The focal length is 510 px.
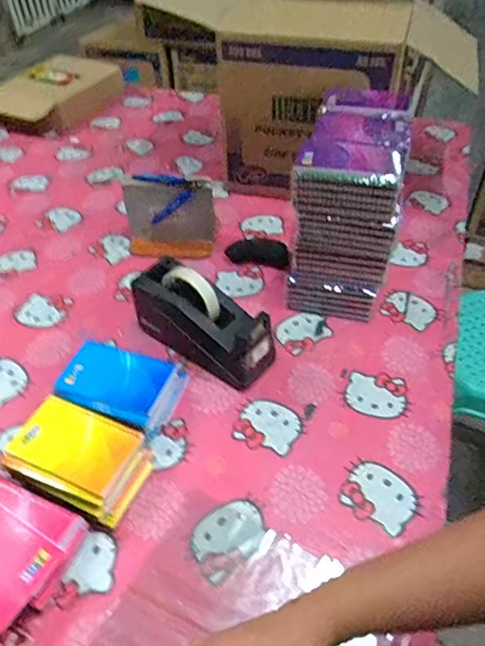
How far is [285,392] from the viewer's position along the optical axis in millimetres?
685

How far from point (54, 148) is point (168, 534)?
960 mm

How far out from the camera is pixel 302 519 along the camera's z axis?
1.850ft

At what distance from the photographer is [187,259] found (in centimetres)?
86.9

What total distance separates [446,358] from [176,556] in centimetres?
45.1

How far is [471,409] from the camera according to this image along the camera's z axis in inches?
39.87

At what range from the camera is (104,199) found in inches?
40.37

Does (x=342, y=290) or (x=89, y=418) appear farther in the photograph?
(x=342, y=290)

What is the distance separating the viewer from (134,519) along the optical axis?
0.56 m

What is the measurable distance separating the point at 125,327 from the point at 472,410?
0.69 meters

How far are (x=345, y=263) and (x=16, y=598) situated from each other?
21.88 inches

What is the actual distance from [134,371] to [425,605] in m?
0.41

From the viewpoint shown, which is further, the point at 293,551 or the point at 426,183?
the point at 426,183

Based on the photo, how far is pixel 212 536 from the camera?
1.806 feet

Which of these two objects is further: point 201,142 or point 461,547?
point 201,142

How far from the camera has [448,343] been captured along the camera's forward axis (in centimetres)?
74.4

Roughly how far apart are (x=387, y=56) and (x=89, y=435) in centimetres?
69.7

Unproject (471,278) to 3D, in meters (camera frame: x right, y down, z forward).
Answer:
(0.965, -0.187, 2.170)

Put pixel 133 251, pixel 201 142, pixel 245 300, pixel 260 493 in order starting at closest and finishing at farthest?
1. pixel 260 493
2. pixel 245 300
3. pixel 133 251
4. pixel 201 142

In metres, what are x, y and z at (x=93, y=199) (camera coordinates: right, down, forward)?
(-0.297, -0.245, 1.026)

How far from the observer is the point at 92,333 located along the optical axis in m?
0.77

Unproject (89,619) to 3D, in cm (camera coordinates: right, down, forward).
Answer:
(-14.6, 28.4, 49.3)

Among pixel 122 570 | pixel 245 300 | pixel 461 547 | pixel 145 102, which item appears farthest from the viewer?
pixel 145 102
